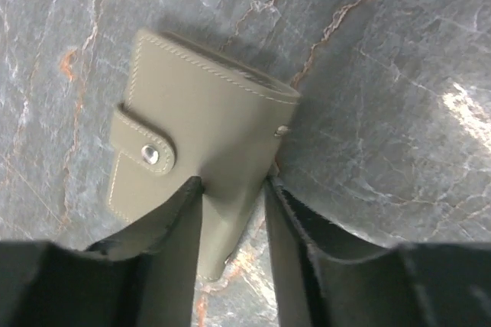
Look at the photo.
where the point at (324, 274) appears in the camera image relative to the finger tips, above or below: Below
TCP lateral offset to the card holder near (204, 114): Left 13 millimeters
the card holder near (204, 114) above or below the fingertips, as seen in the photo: Above
